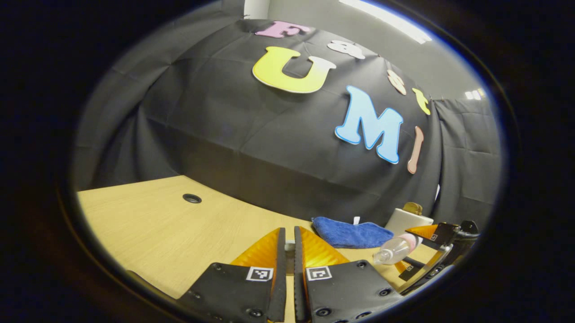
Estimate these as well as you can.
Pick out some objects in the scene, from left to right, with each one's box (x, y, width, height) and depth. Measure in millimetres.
yellow letter U: [252, 46, 84, 47], 474 mm
blue cloth: [312, 217, 81, 32], 372 mm
blue letter M: [335, 86, 68, 78], 538 mm

